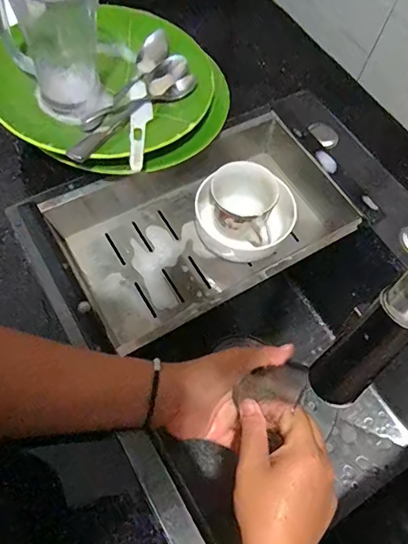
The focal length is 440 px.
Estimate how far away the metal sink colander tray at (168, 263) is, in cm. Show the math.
Opposite edges: (79, 284), (314, 157)
Actual span ≈ 31.9 cm
Span in pixels = √((314 - 79)² + (284 - 157)²) = 267 px
Distance = focal length × actual span / span in pixels = 440 × 31.9 / 267 = 52.6 cm
